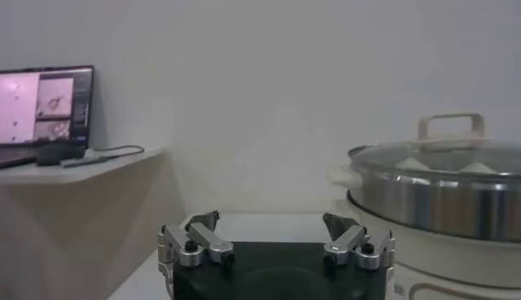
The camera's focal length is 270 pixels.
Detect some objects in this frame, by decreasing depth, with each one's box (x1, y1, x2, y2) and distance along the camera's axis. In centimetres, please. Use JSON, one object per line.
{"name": "black laptop", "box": [0, 66, 94, 169], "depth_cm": 81.3}
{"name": "black computer mouse", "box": [36, 143, 85, 166], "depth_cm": 56.8}

